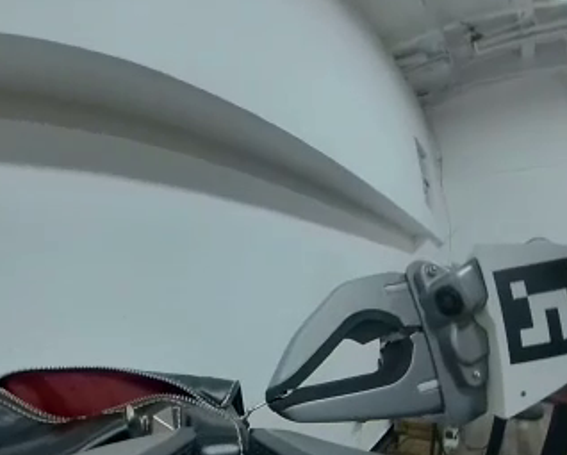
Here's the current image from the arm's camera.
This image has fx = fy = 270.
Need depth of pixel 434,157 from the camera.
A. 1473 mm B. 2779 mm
B. 2779 mm
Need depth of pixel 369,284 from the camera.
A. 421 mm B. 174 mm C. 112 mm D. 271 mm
B. 174 mm
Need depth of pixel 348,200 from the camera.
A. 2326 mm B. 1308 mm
B. 1308 mm
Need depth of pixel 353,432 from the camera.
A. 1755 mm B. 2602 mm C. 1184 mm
C. 1184 mm
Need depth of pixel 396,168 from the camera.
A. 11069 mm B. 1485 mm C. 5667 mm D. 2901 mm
B. 1485 mm
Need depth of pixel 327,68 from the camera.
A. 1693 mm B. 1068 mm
B. 1068 mm
